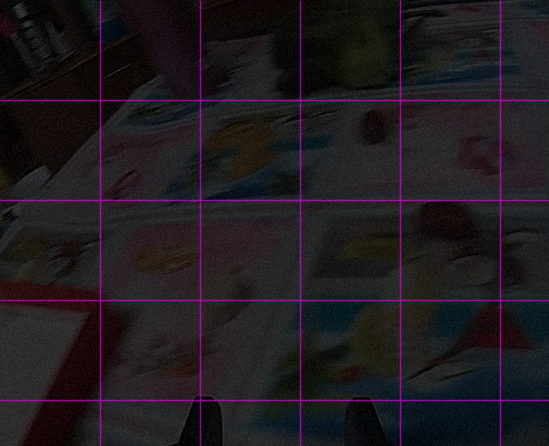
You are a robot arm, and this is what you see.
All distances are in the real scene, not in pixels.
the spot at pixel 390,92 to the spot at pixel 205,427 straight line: 0.33 metres
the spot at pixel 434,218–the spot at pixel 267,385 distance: 0.11 metres
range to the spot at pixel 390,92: 0.37 metres
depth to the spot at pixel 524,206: 0.22 metres
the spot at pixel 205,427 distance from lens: 0.10 metres
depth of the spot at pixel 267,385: 0.19 metres
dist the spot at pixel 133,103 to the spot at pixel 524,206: 0.45 metres
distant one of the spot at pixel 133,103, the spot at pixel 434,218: the spot at pixel 133,103
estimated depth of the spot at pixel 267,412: 0.18 metres
